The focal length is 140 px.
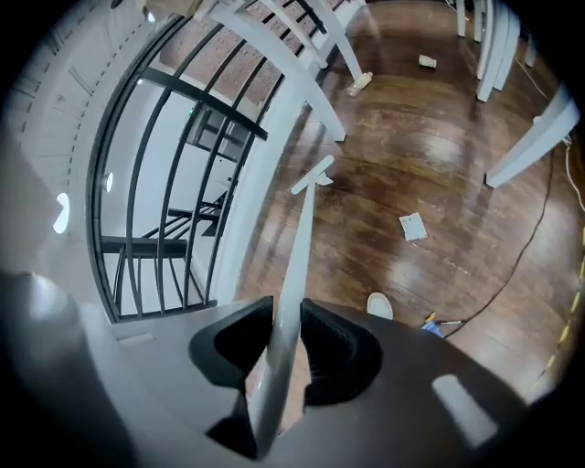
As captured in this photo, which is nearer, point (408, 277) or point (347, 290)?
point (408, 277)

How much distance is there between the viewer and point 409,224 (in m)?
0.440

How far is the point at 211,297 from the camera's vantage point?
115.3cm

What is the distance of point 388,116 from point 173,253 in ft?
7.692

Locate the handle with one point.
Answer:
(291, 275)

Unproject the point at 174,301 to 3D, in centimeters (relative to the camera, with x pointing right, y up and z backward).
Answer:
(-214.7, -131.7, -196.0)

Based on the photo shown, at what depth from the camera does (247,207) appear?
3.004ft

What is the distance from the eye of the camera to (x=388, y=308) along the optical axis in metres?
0.459

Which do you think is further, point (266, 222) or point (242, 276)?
point (242, 276)

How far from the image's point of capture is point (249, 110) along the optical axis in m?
3.398

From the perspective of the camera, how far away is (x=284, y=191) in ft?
2.752

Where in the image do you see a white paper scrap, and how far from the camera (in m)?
(412, 225), 0.432 m

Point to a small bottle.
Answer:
(360, 84)

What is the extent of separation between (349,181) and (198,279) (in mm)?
1621

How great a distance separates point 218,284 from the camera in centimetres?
108.7

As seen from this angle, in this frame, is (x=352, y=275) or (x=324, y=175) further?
(x=324, y=175)

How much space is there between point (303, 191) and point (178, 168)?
5.004 m

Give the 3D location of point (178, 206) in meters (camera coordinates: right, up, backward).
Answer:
(-3.339, 0.741, -3.483)

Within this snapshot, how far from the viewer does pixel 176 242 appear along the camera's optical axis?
1563 mm

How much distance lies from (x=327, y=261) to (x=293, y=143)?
76.1 centimetres
